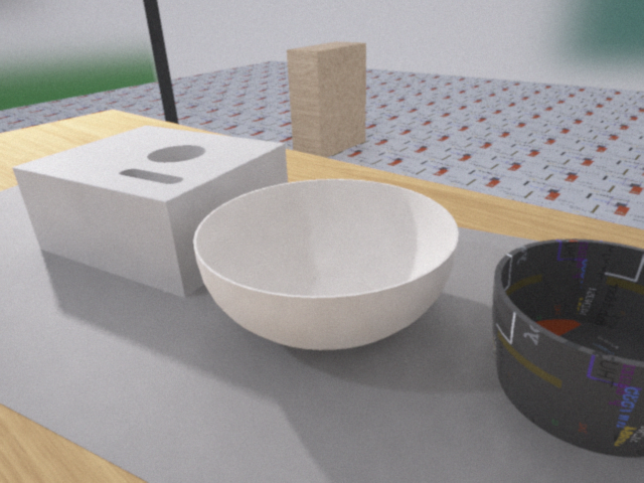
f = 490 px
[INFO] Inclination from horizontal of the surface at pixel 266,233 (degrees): 62
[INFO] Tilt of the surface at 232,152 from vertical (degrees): 90
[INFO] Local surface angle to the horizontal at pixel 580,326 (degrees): 1
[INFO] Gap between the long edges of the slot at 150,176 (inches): 0.5
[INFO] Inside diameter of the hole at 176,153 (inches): 1.7
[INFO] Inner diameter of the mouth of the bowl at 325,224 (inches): 5.6
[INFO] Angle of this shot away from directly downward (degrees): 62
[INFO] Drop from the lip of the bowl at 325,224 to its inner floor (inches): 2.2
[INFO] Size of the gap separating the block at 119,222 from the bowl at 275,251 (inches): 0.8
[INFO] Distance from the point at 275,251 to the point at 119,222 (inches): 4.1
